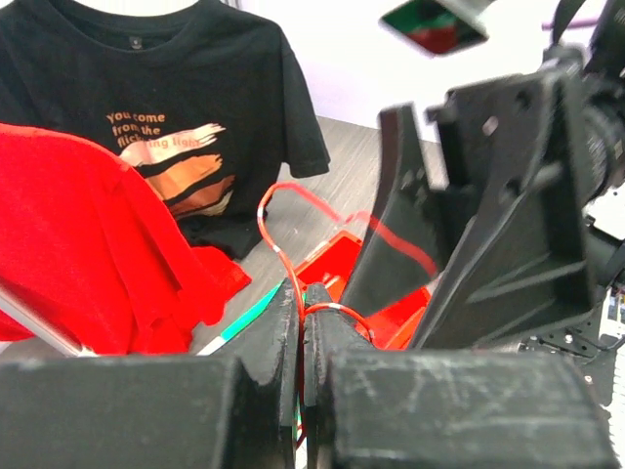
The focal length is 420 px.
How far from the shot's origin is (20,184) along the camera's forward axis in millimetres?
363

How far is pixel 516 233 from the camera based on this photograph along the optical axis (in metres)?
0.163

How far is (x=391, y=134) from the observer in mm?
228

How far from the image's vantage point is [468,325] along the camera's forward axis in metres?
0.165

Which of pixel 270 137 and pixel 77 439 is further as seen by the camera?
pixel 270 137

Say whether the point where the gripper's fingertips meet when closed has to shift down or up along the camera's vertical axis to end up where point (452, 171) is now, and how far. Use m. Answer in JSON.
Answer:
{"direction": "up", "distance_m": 0.053}

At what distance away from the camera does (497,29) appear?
694 millimetres

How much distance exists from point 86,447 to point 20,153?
394 millimetres

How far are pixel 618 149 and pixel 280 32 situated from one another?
1.420 ft

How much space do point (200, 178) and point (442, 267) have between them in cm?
50.6

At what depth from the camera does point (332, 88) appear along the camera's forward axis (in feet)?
3.072

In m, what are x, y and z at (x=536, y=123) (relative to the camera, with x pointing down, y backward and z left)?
(-0.039, -0.150, -0.080)

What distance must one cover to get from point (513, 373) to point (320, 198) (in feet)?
2.549

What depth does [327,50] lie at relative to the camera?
879 millimetres

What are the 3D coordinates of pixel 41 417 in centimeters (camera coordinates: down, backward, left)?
(1.4, -3.1, 2.0)

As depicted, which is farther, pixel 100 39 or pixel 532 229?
pixel 100 39

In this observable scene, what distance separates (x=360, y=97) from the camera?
2.998ft

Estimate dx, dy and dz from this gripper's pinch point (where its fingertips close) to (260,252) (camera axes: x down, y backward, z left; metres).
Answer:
(0.013, -0.588, 0.087)

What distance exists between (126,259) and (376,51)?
2.085ft

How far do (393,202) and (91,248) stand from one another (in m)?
0.334

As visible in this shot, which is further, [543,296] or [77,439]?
[543,296]

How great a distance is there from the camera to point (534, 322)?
0.174 meters

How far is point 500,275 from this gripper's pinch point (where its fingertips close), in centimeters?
8.0

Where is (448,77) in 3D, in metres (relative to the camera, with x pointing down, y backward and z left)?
(-0.292, -0.788, -0.254)

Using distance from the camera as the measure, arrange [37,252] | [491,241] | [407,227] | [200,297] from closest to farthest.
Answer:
[491,241] → [407,227] → [37,252] → [200,297]

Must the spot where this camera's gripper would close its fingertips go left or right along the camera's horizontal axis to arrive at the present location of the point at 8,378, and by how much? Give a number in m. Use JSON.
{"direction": "left", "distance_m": 0.020}

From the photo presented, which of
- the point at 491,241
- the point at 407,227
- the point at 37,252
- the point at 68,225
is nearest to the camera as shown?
the point at 491,241
